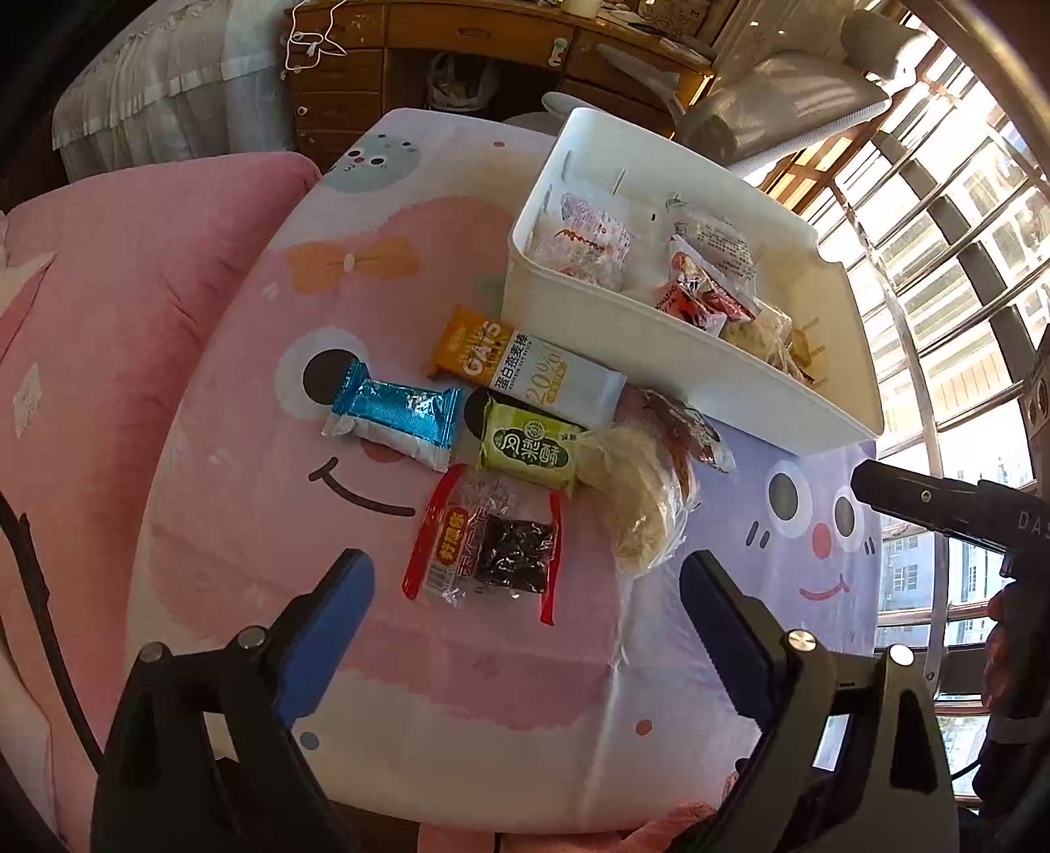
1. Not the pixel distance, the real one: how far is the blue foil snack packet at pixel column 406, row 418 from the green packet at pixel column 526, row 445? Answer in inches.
Somewhere around 2.8 inches.
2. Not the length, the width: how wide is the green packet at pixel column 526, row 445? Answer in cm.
Roughly 5.4 centimeters.
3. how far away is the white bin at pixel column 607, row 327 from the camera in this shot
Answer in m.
0.223 meters or so.
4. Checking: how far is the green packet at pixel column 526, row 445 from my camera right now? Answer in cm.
Estimated at 23.7 centimeters.
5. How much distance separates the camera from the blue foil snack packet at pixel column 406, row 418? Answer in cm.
Looks like 22.3 centimeters.
